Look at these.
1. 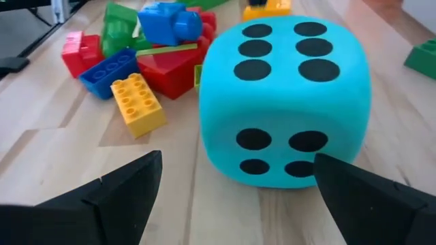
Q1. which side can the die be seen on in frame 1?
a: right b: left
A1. a

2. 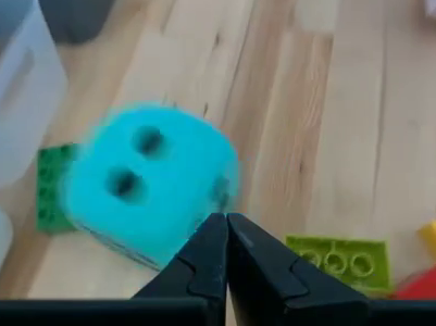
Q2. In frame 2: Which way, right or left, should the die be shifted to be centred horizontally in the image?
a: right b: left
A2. a

